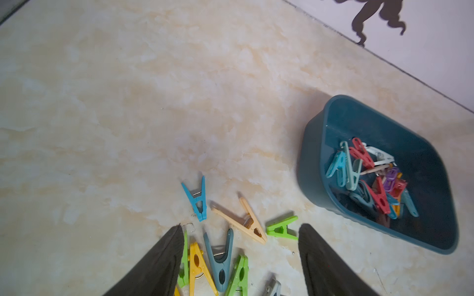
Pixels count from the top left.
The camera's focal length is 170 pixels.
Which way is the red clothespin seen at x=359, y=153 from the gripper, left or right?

right

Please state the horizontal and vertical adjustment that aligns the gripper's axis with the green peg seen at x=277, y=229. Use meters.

0.053 meters to the right; 0.109 meters down

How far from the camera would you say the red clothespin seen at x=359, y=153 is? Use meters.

~0.290 meters

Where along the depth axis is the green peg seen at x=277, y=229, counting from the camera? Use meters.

~0.222 meters

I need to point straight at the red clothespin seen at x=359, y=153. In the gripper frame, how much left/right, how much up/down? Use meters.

0.213 meters to the right; 0.058 meters down

